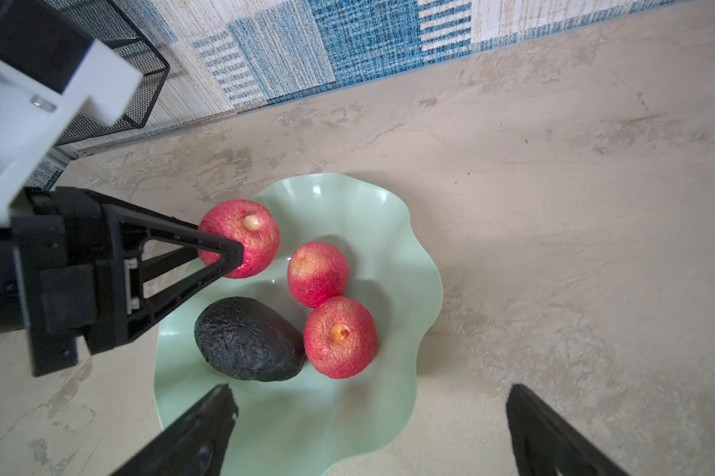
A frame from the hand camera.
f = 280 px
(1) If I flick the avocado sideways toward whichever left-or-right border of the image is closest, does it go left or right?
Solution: left
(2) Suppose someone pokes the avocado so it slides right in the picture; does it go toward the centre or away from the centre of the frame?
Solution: toward the centre
